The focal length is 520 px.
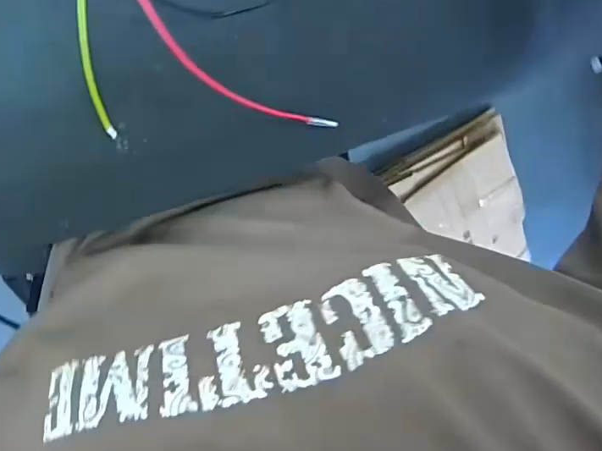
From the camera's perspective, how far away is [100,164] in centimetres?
34.4

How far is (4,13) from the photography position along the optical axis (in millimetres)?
280

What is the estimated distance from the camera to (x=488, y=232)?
1325 mm

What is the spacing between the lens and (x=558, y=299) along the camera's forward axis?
0.820 feet

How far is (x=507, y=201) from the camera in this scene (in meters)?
1.308

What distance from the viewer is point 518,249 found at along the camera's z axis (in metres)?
1.379

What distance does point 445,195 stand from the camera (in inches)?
49.16

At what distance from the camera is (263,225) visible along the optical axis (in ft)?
1.249

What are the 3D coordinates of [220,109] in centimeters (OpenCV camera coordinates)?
(-5.6, -8.2, 36.0)

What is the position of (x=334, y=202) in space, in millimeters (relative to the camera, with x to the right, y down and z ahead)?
(26, -17, 403)

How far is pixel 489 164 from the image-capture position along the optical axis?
127.6 centimetres
